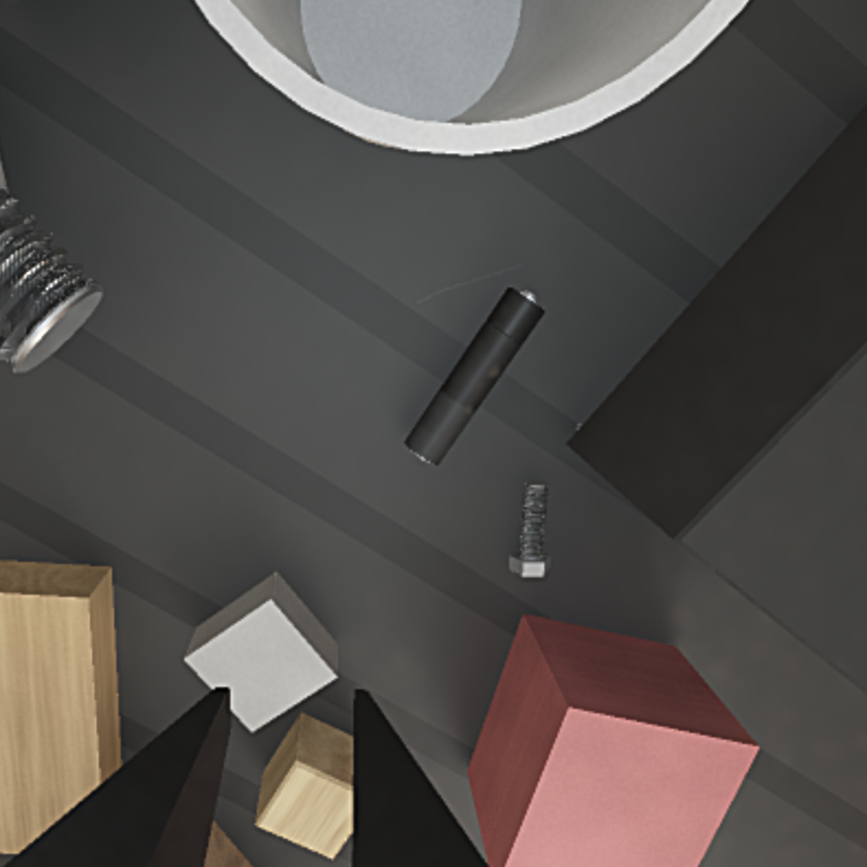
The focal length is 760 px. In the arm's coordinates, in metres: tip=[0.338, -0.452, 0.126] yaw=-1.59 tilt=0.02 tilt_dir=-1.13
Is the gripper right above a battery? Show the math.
Battery: pixel (475, 374)
Spot straight below the gripper: (313, 527)
Gap right in the image ≈ 0.038 m
Gap up in the image ≈ 0.043 m
Image right, in the arm's axes = (cos(yaw), sin(yaw)) = (cos(-1.59), sin(-1.59)) = (-0.019, -1.000)
Image up, in the arm's axes = (-sin(yaw), cos(yaw)) = (1.000, -0.019)
Move = gap right × image right + gap up × image up = 0.038 × (-0.019, -1.000) + 0.043 × (1.000, -0.019) = (0.042, -0.039) m
Goal = tip + move = (0.338, -0.452) + (0.042, -0.039) = (0.380, -0.491) m
Length of the move = √(0.042² + (-0.039)²) = 0.057 m
Lined up (within 0.02 m)? 0.057 ≥ 0.02, so no
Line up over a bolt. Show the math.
Bolt: pixel (532, 534)
Spot straight below the gripper: (313, 527)
Gap right in the image ≈ 0.057 m
Gap up in the image ≈ 0.001 m
Image right, in the arm's axes = (cos(yaw), sin(yaw)) = (cos(-1.59), sin(-1.59)) = (-0.019, -1.000)
Image up, in the arm's axes = (-sin(yaw), cos(yaw)) = (1.000, -0.019)
Move = gap right × image right + gap up × image up = 0.057 × (-0.019, -1.000) + 0.001 × (1.000, -0.019) = (0.000, -0.057) m
Goal = tip + move = (0.338, -0.452) + (0.000, -0.057) = (0.338, -0.509) m
Length of the move = √(0.000² + (-0.057)²) = 0.057 m
Lined up before the move (within 0.02 m)? 0.057 ≥ 0.02, so no
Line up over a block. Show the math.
Block: pixel (264, 652)
Spot straight below the gripper: (313, 527)
Gap right in the image ≈ -0.012 m
Gap up in the image ≈ -0.028 m
Image right, in the arm's axes = (cos(yaw), sin(yaw)) = (cos(-1.59), sin(-1.59)) = (-0.019, -1.000)
Image up, in the arm's axes = (-sin(yaw), cos(yaw)) = (1.000, -0.019)
Move = gap right × image right + gap up × image up = -0.012 × (-0.019, -1.000) + (-0.028) × (1.000, -0.019) = (-0.028, 0.013) m
Goal = tip + move = (0.338, -0.452) + (-0.028, 0.013) = (0.310, -0.439) m
Length of the move = √((-0.028)² + 0.013²) = 0.031 m
Lined up before the move (within 0.02 m)? 0.031 ≥ 0.02, so no
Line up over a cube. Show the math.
Cube: pixel (310, 786)
Spot straight below the gripper: (313, 527)
Gap right in the image ≈ -0.001 m
Gap up in the image ≈ -0.065 m
Image right, in the arm's axes = (cos(yaw), sin(yaw)) = (cos(-1.59), sin(-1.59)) = (-0.019, -1.000)
Image up, in the arm's axes = (-sin(yaw), cos(yaw)) = (1.000, -0.019)
Move = gap right × image right + gap up × image up = -0.001 × (-0.019, -1.000) + (-0.065) × (1.000, -0.019) = (-0.065, 0.002) m
Goal = tip + move = (0.338, -0.452) + (-0.065, 0.002) = (0.273, -0.450) m
Length of the move = √((-0.065)² + 0.002²) = 0.065 m
Lined up before the move (within 0.02 m)? 0.065 ≥ 0.02, so no
